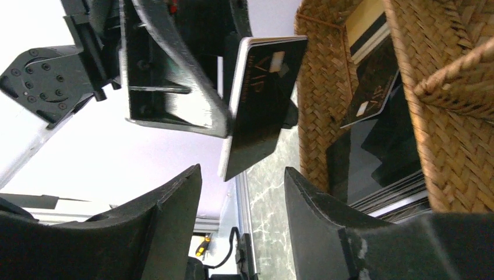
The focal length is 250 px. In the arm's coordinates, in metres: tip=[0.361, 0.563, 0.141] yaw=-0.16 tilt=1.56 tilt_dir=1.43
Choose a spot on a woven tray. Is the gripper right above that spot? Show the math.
Woven tray: pixel (441, 28)
Spot straight below the gripper: (353, 189)
Offset right in the image: about 0.087 m
Offset up in the image: about 0.063 m
Image right, in the arm's axes = (cos(yaw), sin(yaw)) = (cos(-0.16), sin(-0.16)) = (0.987, -0.159)
Image up, in the arm's axes = (-sin(yaw), cos(yaw)) = (0.159, 0.987)
Move = offset right * image right + offset up * image up = 0.087 * (0.987, -0.159) + 0.063 * (0.159, 0.987) = (0.096, 0.048) m
Target = tip + move = (0.361, 0.563) + (0.096, 0.048) = (0.457, 0.611) m
Length of the move = sqrt(0.096^2 + 0.048^2) = 0.107 m
Lined up (within 0.02 m)? 0.107 >= 0.02, so no
